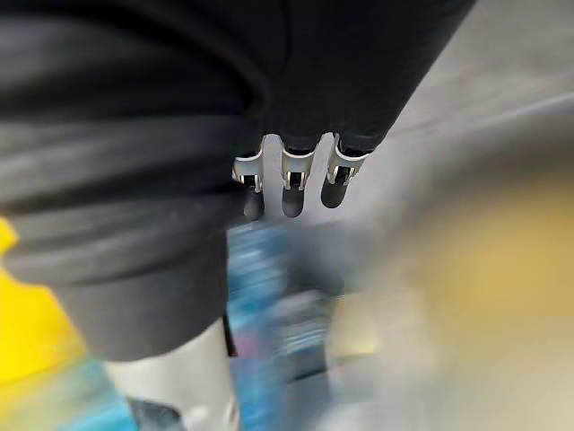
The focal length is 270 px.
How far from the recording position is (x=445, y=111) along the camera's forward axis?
0.55 metres

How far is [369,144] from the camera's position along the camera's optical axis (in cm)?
10.5

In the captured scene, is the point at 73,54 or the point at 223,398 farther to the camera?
the point at 223,398

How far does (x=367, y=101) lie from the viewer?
0.07 m

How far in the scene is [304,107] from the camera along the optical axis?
0.254ft

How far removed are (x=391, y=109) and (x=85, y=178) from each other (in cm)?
7.9

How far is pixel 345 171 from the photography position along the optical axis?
0.476 ft

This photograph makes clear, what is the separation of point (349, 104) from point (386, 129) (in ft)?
0.08

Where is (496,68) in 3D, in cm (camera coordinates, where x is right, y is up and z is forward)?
(41.8, 30.1, 51.5)

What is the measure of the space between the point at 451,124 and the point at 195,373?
2.103 feet

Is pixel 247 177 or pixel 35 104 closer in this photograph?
pixel 35 104

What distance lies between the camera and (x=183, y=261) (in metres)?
0.05

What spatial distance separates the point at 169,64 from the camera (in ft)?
0.14

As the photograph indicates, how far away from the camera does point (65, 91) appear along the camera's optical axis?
0.04 metres

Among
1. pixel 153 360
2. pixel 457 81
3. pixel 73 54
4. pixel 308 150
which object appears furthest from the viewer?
pixel 457 81

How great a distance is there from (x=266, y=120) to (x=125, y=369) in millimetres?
72

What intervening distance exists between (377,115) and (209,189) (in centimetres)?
5.8

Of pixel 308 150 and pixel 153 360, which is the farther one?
pixel 308 150

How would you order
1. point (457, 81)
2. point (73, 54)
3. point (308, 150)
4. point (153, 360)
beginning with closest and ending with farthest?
point (73, 54) < point (153, 360) < point (308, 150) < point (457, 81)

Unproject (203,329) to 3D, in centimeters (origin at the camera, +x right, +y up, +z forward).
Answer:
(-1.8, -2.4, 6.4)

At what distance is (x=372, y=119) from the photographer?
85 millimetres

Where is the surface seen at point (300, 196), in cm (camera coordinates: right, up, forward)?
(1.3, 1.8, 16.4)

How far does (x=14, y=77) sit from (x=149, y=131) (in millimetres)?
17
